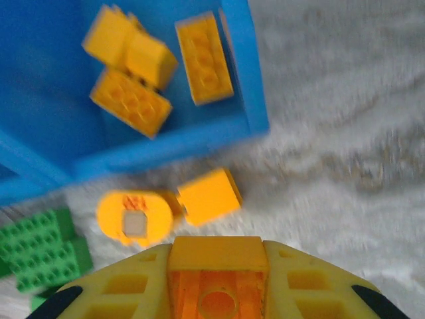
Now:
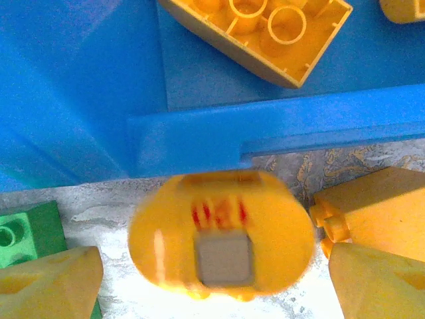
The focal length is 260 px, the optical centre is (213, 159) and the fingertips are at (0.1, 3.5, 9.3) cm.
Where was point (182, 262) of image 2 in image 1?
[118, 224]
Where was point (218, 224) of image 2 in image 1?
[134, 207]
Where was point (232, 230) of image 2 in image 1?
[139, 210]
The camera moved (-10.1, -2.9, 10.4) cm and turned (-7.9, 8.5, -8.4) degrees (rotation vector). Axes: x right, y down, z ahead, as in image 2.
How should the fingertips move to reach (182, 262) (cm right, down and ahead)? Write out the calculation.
Same point in image 1: (118, 224)
Lens distortion: small
Without the rotation = (118, 224) rotated by (7.9, -8.5, 8.4) degrees = (68, 172)
Parallax in x = 68 - 182 = -114 px
Pixels from centre = 68 - 213 = -145 px
Depth = (focal length * move right - pixels from centre * move ahead) / parallax = (260 * (-10.1) - (-145) * 10.4) / (-114) = (-2626 - (-1508)) / (-114) = -1118 / (-114) = 9.8 cm
Right of the camera = (x - centre x) * depth / focal length = (182 - 213) * 9.8 / 260 = -1.2 cm
Down from the camera = (y - centre y) * depth / focal length = (262 - 159) * 9.8 / 260 = 3.9 cm
Offset = (right, down, depth) - fingertips = (-1.2, 3.9, 9.8) - (0.1, 3.5, 9.3) = (-1.3, 0.4, 0.5) cm
Between the fingers? yes
